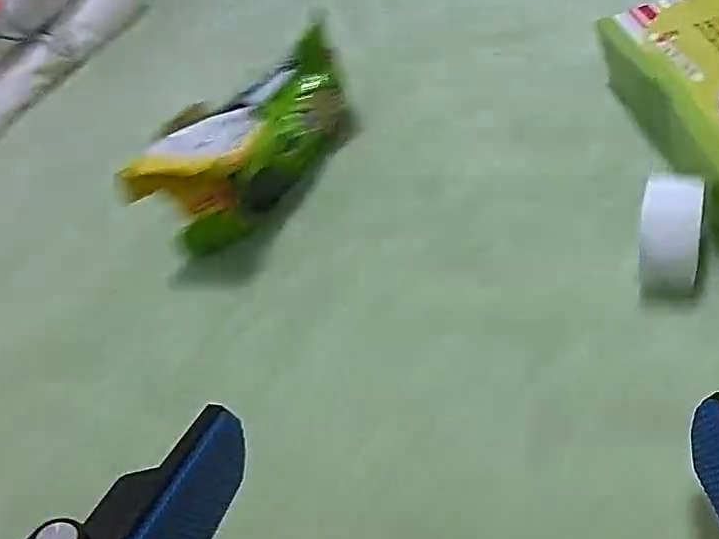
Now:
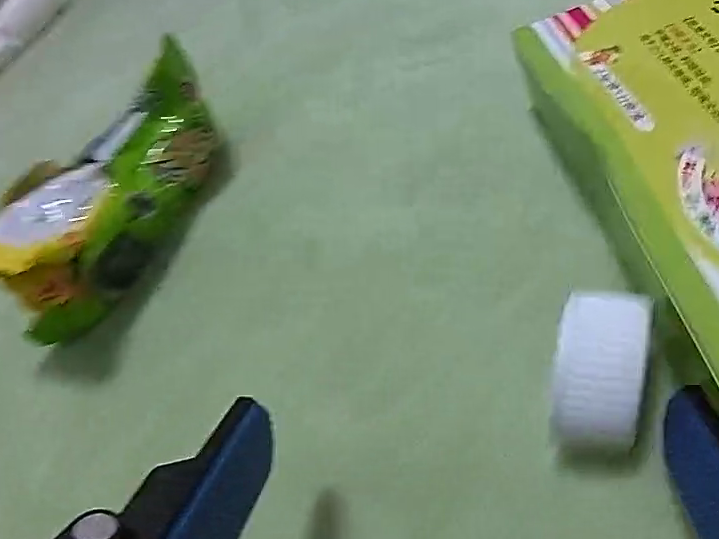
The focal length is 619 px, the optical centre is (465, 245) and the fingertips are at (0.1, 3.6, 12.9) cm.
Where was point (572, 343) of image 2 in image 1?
[651, 210]
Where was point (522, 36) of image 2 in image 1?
[604, 24]
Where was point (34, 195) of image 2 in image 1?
[192, 127]
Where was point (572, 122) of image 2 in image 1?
[646, 77]
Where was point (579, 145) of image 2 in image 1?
[649, 94]
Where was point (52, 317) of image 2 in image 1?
[202, 227]
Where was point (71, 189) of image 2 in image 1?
[226, 125]
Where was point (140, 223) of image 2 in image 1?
[284, 158]
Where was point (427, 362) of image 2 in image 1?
[533, 248]
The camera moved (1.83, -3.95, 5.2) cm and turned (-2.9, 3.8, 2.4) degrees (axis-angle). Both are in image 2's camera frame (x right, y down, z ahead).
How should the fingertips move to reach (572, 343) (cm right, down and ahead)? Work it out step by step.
In image 1: (651, 210)
Lens distortion: small
Without the rotation = (651, 210) rotated by (2.9, -3.8, -2.4) degrees = (606, 173)
Disparity in y = 173 - 343 = -170 px
Pixels from centre = 173 - 245 = -72 px
Depth = (focal length * move down - pixels from centre * move ahead) / disparity = (619 * (-3.95) - (-72) * 5.2) / (-170) = (-2445.05 - (-374.4)) / (-170) = -2070.65 / (-170) = 12.2 cm
Right of the camera = (x - centre x) * depth / focal length = (572 - 465) * 12.2 / 619 = 2.1 cm
Down from the camera = (y - centre y) * depth / focal length = (343 - 245) * 12.2 / 619 = 1.9 cm
Offset = (right, down, depth) - fingertips = (2.1, 1.9, 12.2) - (0.1, 3.6, 12.9) = (2.0, -1.7, -0.7) cm
Between the fingers? no
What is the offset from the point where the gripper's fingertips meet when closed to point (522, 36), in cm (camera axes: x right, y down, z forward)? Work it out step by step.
In image 1: (604, 24)
Lens distortion: too large to triangulate
Depth ≈ 18.4 cm
Right of the camera ≈ 1.8 cm
Down from the camera ≈ -6.5 cm
Offset = (right, down, depth) - fingertips = (1.8, -6.5, 18.4) - (0.1, 3.6, 12.9) = (1.7, -10.1, 5.5) cm
Between the fingers? no
